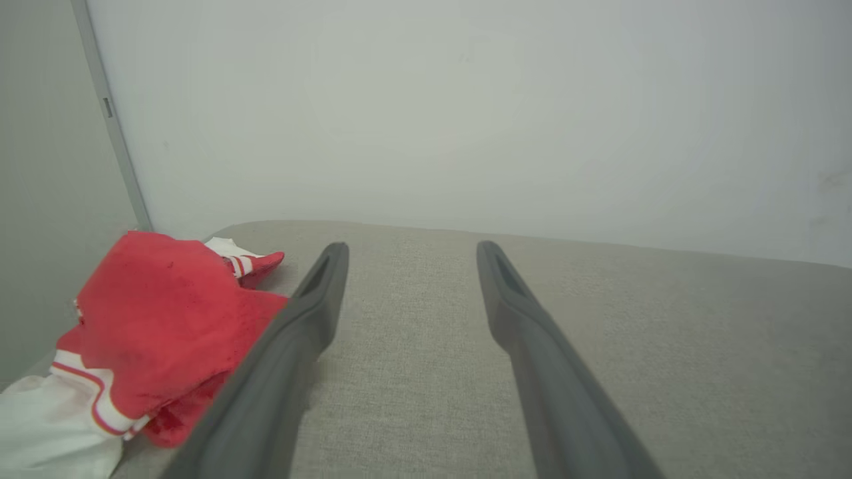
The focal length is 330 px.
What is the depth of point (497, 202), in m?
0.659
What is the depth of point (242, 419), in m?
0.055
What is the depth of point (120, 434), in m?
0.181
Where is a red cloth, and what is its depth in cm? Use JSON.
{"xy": [170, 328], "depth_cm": 18.6}
